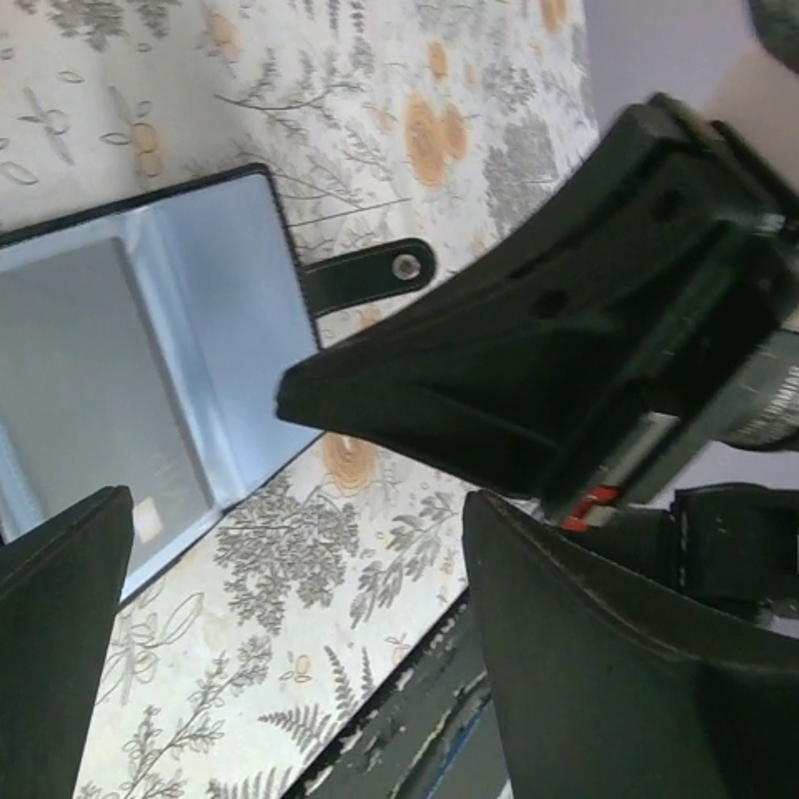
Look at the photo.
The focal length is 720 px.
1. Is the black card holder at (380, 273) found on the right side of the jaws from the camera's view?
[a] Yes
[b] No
a
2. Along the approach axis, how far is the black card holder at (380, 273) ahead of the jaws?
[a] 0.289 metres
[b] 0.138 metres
b
